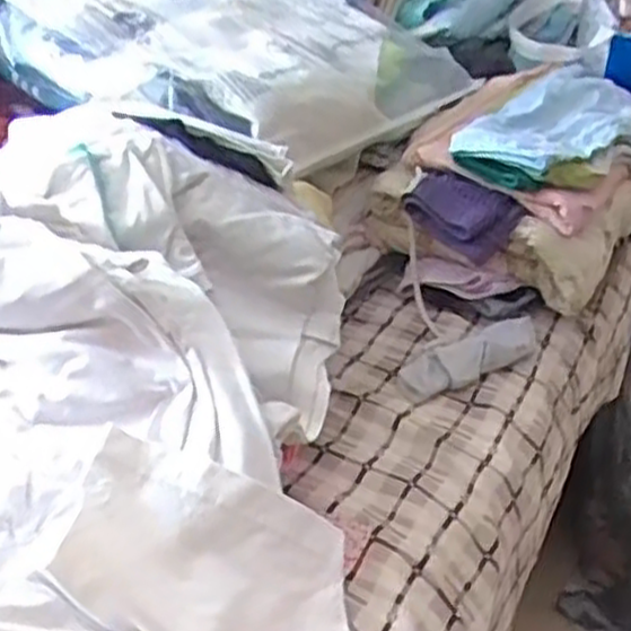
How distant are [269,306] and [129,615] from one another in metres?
0.294

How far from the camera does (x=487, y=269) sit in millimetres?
912

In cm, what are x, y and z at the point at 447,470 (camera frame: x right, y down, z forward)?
(10.8, 12.6, 71.6)

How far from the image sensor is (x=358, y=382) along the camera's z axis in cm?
81.4

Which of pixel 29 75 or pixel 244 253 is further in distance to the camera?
pixel 29 75

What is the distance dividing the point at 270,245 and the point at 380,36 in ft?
1.334

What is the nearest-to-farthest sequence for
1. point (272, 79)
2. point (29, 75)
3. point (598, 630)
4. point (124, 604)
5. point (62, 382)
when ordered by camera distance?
point (124, 604) < point (62, 382) < point (272, 79) < point (29, 75) < point (598, 630)

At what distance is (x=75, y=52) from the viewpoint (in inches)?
37.18

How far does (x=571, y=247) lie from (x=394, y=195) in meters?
0.193

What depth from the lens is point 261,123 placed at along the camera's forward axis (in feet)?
2.811

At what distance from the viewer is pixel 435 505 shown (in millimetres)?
678

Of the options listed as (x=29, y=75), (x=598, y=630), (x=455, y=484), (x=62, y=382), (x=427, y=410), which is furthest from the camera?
(x=598, y=630)

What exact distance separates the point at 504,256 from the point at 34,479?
54.0 cm

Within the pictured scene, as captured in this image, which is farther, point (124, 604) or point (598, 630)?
point (598, 630)

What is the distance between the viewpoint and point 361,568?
0.616 meters

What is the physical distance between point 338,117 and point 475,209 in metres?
0.171

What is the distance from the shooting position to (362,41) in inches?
39.08

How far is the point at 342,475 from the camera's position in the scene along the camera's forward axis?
699 millimetres

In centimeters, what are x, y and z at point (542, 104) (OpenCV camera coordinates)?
(27.0, -25.1, 103.6)

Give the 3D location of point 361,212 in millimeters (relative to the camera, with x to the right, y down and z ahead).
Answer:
(51, -114, 968)

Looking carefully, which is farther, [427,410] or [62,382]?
[427,410]

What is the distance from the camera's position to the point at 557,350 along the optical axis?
2.987ft

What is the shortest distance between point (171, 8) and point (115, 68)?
0.141 metres
